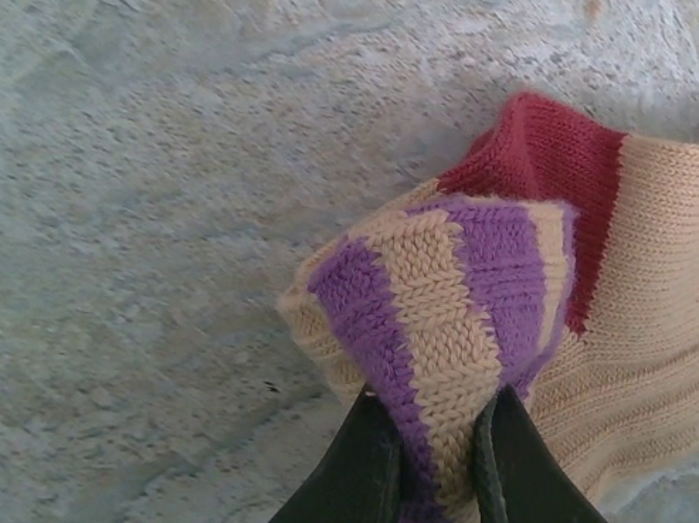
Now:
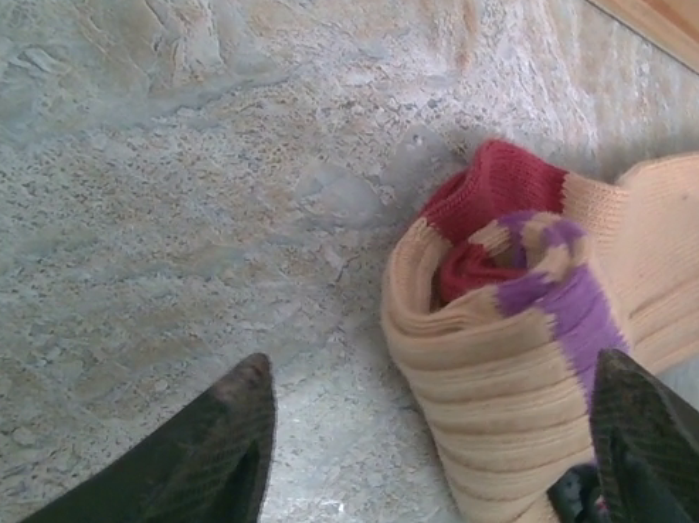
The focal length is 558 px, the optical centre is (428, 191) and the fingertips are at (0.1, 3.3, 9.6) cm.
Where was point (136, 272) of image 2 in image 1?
[220, 231]
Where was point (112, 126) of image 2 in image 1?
[200, 71]
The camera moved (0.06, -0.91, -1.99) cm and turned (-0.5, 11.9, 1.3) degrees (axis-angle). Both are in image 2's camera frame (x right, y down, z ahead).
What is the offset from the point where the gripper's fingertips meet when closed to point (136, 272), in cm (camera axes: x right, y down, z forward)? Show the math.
Match in image 1: (220, 231)
Lens distortion: small
With the camera's turn undone = (220, 231) rotated by (0.5, -11.9, -1.3) degrees = (76, 237)
Disparity in x = 76 - 136 = -60 px
Pixels from centre = 76 - 428 = -352 px
Depth = (focal length * move right - pixels from centre * move ahead) / disparity = (558 * 0.06 - (-352) * (-1.99)) / (-60) = (33.48 - 700.48) / (-60) = -667 / (-60) = 11.1 cm
Right of the camera = (x - centre x) * depth / focal length = (136 - 428) * 11.1 / 558 = -5.8 cm
Down from the camera = (y - centre y) * depth / focal length = (272 - 191) * 11.1 / 558 = 1.6 cm
Offset = (right, down, depth) - fingertips = (-5.8, 1.6, 11.1) - (0.1, 3.3, 9.6) = (-5.9, -1.7, 1.5) cm
Would the fingertips close on that exact spot? no
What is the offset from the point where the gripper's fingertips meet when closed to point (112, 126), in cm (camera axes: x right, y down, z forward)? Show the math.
Match in image 1: (200, 71)
Lens distortion: small
With the camera's turn undone = (200, 71) rotated by (0.5, -11.9, -1.3) degrees = (46, 59)
Disparity in y = 59 - 126 = -67 px
Pixels from centre = 59 - 191 = -132 px
Depth = (focal length * move down - pixels from centre * move ahead) / disparity = (558 * (-0.91) - (-132) * (-1.99)) / (-67) = (-507.78 - 262.68) / (-67) = -770.46 / (-67) = 11.5 cm
Right of the camera = (x - centre x) * depth / focal length = (112 - 428) * 11.5 / 558 = -6.5 cm
Down from the camera = (y - centre y) * depth / focal length = (126 - 191) * 11.5 / 558 = -1.3 cm
Offset = (right, down, depth) - fingertips = (-6.5, -1.3, 11.5) - (0.1, 3.3, 9.6) = (-6.6, -4.6, 1.9) cm
Would the fingertips close on that exact spot? no
